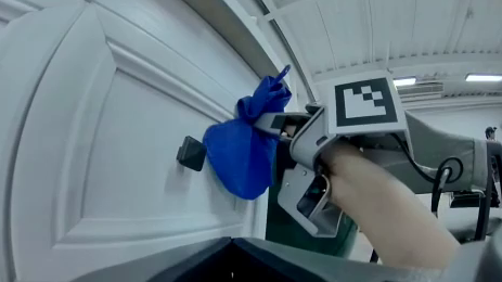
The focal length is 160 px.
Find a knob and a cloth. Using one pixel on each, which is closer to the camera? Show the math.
Knob: pixel (190, 154), depth ≈ 15.5 cm
Cloth: pixel (245, 145), depth ≈ 21.9 cm
Compare the depths: 15.5 < 21.9
Answer: knob
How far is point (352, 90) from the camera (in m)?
0.122
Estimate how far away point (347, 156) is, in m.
0.131
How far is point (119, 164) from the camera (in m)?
0.116
